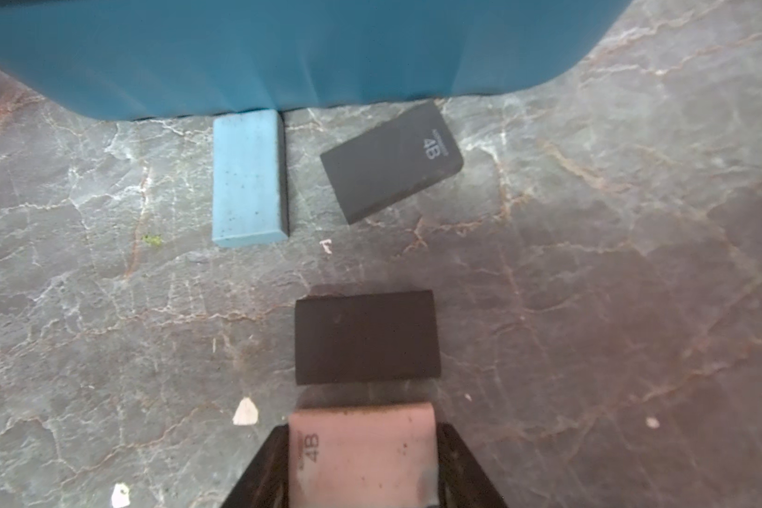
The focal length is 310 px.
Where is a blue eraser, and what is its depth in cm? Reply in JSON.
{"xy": [250, 211], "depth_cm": 10.8}
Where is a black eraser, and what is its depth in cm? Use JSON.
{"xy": [405, 154], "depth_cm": 10.6}
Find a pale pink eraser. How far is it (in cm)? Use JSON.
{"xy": [362, 453], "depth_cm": 8.9}
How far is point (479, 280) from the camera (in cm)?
10.6
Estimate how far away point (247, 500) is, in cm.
6.7
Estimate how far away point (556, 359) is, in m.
0.10
